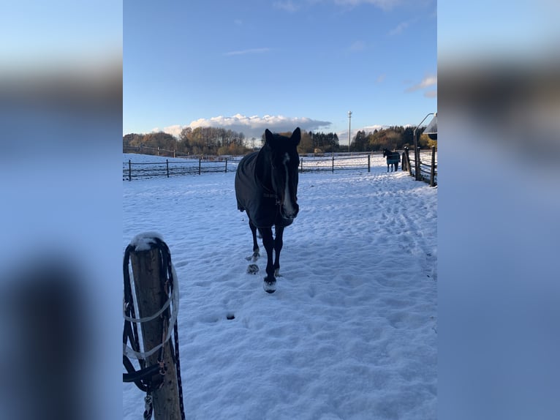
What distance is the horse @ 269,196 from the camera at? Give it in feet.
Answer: 14.6 feet.
